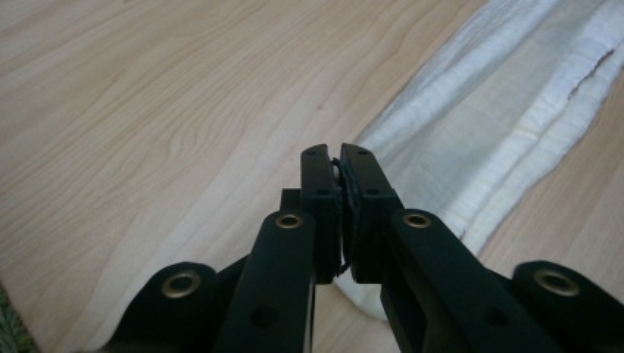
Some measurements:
the cloth at pixel (501, 111) z-depth: 19.7 cm.
the point at (94, 40) z-depth: 23.1 cm.
the point at (623, 158) z-depth: 18.1 cm.
the point at (320, 43) z-depth: 22.6 cm.
the point at (546, 183) z-depth: 17.5 cm.
the point at (551, 156) z-depth: 18.2 cm.
depth reading for the point at (390, 150): 18.5 cm.
